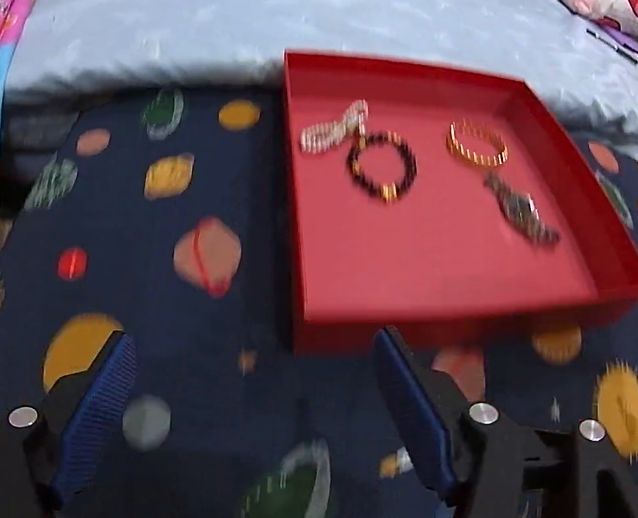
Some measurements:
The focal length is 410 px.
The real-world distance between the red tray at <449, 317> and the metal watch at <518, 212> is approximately 15.1 cm.
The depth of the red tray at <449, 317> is 18.2 cm.
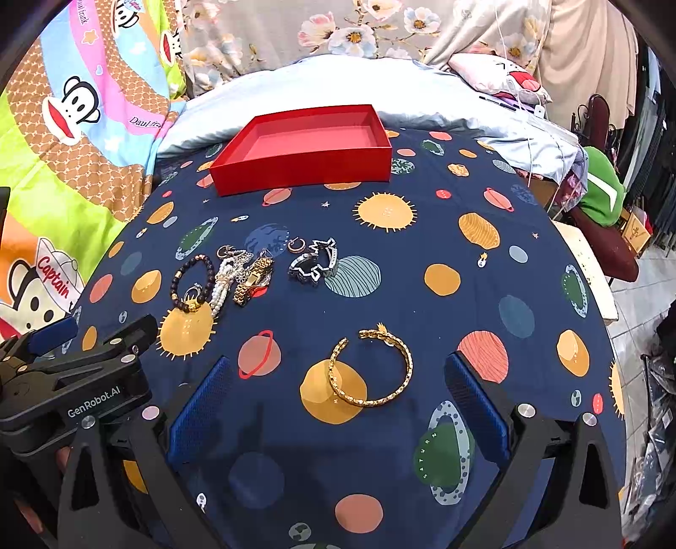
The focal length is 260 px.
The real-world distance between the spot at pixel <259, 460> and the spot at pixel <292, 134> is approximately 52.3 cm.
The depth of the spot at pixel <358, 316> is 20.7 cm.
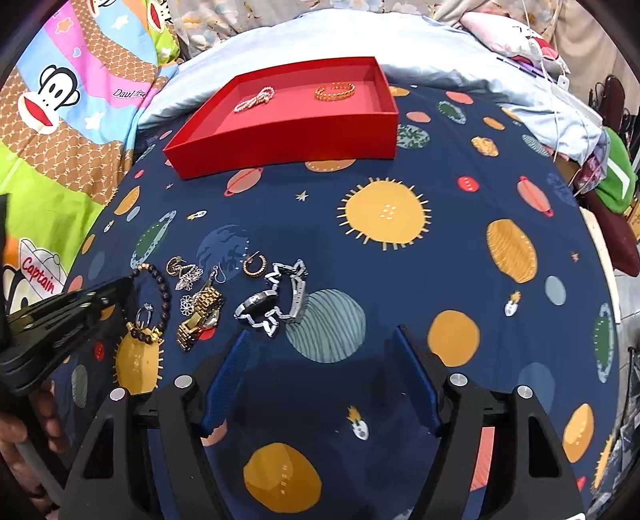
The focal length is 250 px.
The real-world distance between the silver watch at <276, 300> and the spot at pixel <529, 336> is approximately 17.7 cm.
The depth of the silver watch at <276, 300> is 15.7 cm.
